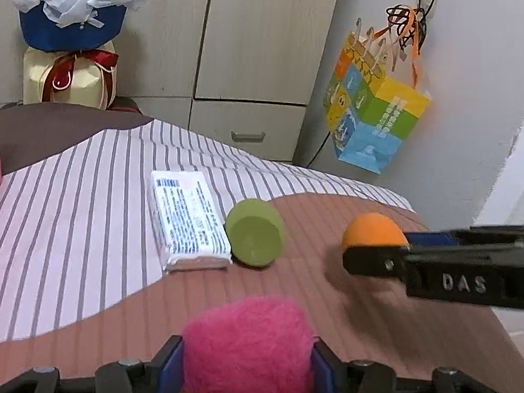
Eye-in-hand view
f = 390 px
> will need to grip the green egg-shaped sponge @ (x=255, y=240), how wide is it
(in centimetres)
Best guess: 3.6 centimetres.
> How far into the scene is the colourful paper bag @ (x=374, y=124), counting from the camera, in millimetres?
665 millimetres.
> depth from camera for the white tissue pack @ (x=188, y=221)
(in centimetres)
I'd say 24.5 centimetres.
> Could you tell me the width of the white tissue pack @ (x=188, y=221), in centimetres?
roughly 4.6 centimetres
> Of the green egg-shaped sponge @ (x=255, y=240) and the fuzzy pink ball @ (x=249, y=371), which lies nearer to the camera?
I'd say the fuzzy pink ball.
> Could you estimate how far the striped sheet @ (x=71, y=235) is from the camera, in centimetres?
Depth: 24.4 centimetres.
